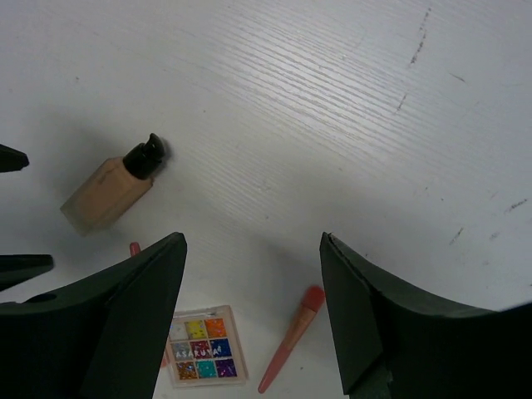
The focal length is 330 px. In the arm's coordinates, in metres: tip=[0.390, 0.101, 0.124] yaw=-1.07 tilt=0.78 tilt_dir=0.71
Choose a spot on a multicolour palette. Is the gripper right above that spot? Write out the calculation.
Multicolour palette: pixel (199, 345)
Going straight down, the gripper lands at: (286, 207)
Offset right in the image ≈ -0.075 m
Offset up in the image ≈ -0.127 m
Image right, in the arm's axes = (cos(yaw), sin(yaw)) = (cos(-1.07), sin(-1.07)) = (0.480, -0.877)
Image up, in the arm's axes = (-sin(yaw), cos(yaw)) = (0.877, 0.480)
Move = offset right × image right + offset up × image up = -0.075 × (0.480, -0.877) + (-0.127) × (0.877, 0.480) = (-0.147, 0.005) m
Goal = tip + move = (0.390, 0.101) + (-0.147, 0.005) = (0.243, 0.106) m
Distance to move = √((-0.147)² + 0.005²) = 0.147 m
Lined up (within 0.02 m)? 0.147 ≥ 0.02, so no
